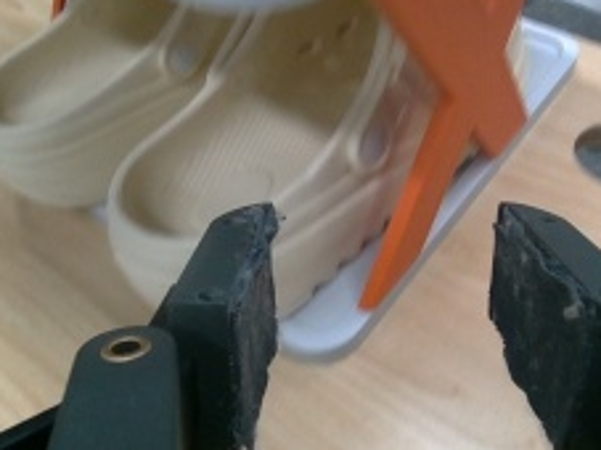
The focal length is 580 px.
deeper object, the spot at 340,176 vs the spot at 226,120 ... the spot at 226,120
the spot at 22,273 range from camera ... 29.0 centimeters
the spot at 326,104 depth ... 28.0 centimeters
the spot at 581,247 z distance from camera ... 8.1 centimeters
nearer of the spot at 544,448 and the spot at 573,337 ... the spot at 573,337
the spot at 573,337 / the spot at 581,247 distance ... 1.6 centimeters
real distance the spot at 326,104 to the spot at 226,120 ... 5.1 centimeters
